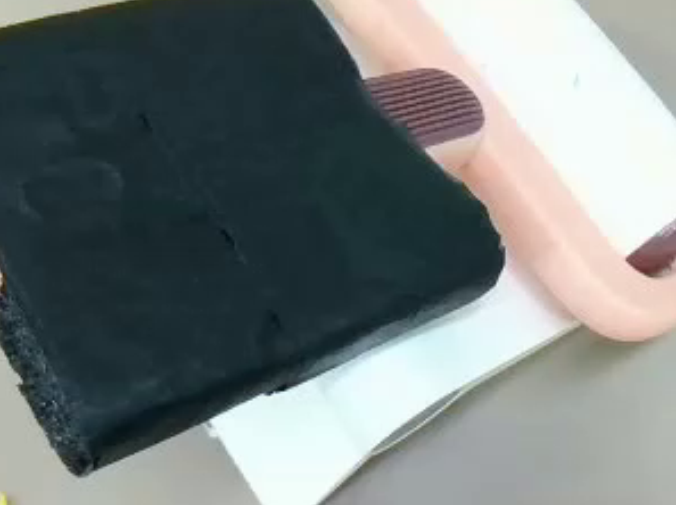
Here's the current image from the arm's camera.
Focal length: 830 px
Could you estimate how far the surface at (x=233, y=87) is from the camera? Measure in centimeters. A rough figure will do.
15cm

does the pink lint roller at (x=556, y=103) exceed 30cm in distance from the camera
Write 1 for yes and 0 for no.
0

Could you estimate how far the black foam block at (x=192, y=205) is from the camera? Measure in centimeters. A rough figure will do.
13cm

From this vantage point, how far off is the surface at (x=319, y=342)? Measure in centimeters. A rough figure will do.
13cm

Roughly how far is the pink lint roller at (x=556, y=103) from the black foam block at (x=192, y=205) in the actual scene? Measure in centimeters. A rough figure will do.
10cm

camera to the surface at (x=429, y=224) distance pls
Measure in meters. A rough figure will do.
0.15m

